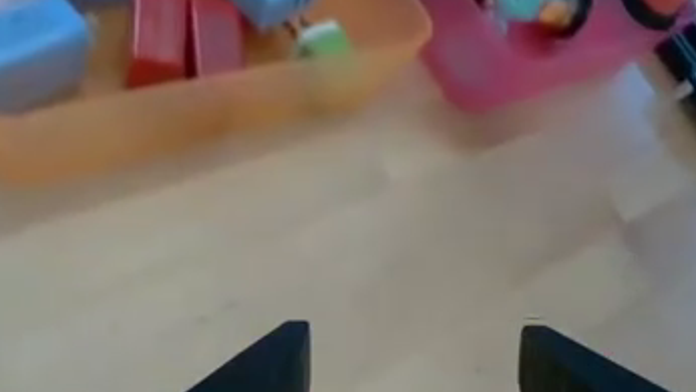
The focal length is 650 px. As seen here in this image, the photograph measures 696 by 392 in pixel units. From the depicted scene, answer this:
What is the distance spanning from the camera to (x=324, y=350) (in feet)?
1.096

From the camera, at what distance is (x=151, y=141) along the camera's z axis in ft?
1.091

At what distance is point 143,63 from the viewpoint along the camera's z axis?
32.1 centimetres

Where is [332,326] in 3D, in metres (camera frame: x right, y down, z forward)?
(-0.008, 0.070, 0.343)

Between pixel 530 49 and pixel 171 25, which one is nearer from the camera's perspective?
pixel 171 25

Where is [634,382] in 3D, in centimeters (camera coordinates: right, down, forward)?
(3.6, 2.4, 8.0)

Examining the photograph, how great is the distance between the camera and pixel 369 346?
346 mm

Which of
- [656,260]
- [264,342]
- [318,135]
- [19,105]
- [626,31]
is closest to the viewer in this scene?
[264,342]

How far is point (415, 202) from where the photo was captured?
410 millimetres

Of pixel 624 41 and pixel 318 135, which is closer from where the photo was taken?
pixel 318 135

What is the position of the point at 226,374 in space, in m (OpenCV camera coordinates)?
(-0.016, 0.023, 0.082)

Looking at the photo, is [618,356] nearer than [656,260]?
Yes

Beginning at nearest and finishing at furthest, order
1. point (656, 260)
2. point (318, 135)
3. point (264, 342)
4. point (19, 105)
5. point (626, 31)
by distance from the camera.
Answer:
point (264, 342), point (19, 105), point (318, 135), point (656, 260), point (626, 31)

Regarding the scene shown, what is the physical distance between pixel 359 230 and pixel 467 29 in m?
0.155

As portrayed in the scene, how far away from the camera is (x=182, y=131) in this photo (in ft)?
1.115

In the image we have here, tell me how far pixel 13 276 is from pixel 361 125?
22.1 centimetres

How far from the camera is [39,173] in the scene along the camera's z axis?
12.13 inches

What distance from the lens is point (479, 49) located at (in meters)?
0.428

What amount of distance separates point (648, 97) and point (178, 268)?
0.456 m

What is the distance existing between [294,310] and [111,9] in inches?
8.02

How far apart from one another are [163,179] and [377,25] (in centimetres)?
16.7

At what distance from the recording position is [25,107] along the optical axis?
0.321 metres

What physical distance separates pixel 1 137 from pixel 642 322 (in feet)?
1.321
